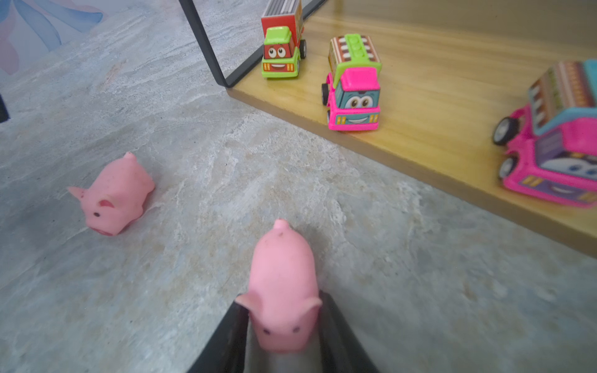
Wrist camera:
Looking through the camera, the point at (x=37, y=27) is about 14.2 inches away.
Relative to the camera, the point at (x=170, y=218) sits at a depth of 5.5 inches.
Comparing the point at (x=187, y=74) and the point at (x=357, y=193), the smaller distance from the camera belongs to the point at (x=357, y=193).
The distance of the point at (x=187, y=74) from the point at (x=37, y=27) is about 14.7 inches.
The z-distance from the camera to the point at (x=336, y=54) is 4.8 inches.
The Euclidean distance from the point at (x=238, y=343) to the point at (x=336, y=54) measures 5.6 inches.
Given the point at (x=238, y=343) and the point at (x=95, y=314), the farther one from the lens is the point at (x=95, y=314).
